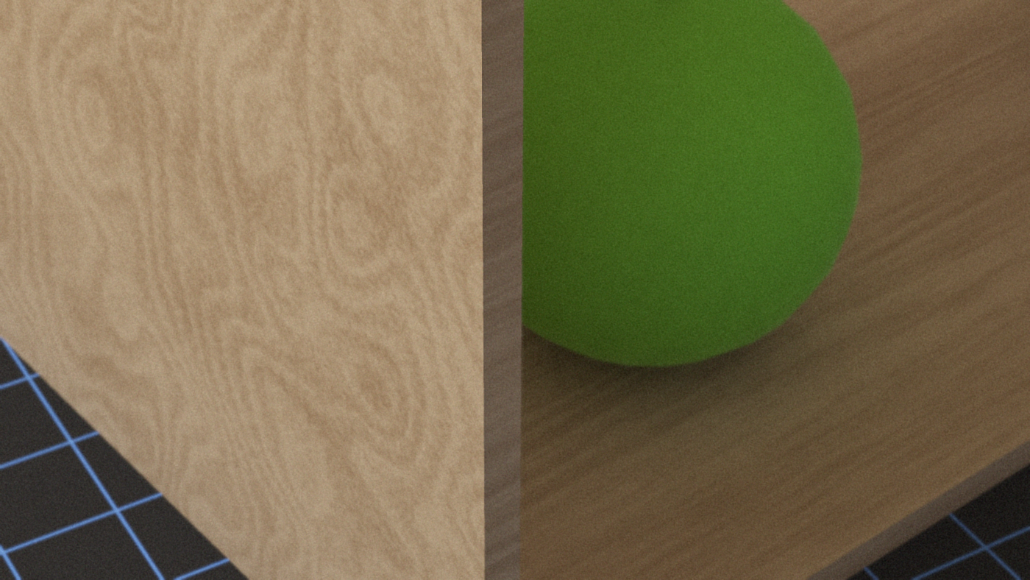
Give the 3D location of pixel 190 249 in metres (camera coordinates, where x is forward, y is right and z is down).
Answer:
(0.382, -0.052, -0.007)

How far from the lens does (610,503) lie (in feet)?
1.39

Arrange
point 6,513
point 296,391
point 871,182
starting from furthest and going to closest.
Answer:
point 871,182 → point 6,513 → point 296,391

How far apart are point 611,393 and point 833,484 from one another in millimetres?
46

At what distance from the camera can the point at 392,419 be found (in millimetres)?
350

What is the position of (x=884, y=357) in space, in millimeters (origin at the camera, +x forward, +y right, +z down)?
(456, 70, 13)

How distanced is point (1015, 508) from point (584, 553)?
0.08 metres

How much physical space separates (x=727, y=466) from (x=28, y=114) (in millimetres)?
139

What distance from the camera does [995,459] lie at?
0.43 metres

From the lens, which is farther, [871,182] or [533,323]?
[871,182]

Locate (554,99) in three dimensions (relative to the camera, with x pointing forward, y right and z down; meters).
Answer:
(0.413, 0.007, -0.033)

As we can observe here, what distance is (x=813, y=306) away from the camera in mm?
469

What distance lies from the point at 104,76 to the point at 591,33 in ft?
0.28

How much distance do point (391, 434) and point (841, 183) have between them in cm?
11.3

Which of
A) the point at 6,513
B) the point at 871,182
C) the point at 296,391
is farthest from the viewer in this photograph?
the point at 871,182

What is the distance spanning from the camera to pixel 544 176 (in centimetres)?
41.3

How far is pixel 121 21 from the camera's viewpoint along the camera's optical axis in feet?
1.21

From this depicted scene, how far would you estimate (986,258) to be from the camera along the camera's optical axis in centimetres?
48.1

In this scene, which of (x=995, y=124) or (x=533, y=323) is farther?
(x=995, y=124)

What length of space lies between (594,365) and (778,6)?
0.08 m

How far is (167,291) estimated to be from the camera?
39.7 cm

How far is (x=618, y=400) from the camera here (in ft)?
1.46
